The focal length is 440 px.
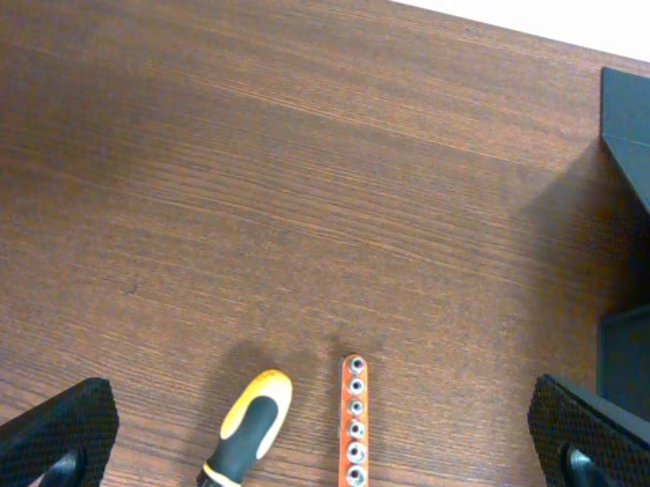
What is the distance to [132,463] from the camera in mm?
258

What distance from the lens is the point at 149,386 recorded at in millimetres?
275

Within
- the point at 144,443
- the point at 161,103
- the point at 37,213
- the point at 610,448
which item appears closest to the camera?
the point at 610,448

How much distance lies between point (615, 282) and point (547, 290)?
0.056 metres

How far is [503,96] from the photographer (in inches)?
15.18

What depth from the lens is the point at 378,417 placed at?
0.918 feet

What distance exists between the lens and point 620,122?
38.7cm

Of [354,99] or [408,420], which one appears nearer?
[408,420]

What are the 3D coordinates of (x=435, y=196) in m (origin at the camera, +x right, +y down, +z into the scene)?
(0.086, -0.036, 0.343)

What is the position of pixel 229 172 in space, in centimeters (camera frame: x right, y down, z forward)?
(-7.3, -5.4, 33.5)

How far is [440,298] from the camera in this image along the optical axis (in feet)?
1.026

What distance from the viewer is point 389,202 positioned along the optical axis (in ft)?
1.107

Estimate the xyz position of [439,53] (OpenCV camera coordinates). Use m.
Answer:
(0.104, -0.173, 0.398)

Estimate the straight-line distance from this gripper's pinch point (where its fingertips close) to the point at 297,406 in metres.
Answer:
0.196

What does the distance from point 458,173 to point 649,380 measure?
18.8cm

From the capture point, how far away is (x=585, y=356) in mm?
306

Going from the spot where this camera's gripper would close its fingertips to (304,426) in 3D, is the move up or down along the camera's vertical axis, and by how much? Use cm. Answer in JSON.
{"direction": "down", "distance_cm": 8.1}

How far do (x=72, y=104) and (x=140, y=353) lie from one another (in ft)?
0.681

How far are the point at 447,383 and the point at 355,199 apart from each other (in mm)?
146

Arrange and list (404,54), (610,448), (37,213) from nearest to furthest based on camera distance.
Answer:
(610,448) → (37,213) → (404,54)

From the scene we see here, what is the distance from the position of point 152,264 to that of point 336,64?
9.00 inches

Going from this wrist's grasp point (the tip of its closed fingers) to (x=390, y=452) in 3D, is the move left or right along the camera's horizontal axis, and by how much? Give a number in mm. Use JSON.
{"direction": "right", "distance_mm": 41}

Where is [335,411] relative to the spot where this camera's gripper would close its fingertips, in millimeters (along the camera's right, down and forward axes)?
(7, 73, 184)

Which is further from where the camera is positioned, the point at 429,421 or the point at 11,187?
the point at 11,187

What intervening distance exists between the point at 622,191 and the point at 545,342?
0.508ft

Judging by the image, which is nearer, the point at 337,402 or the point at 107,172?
the point at 337,402

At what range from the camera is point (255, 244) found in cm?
31.6
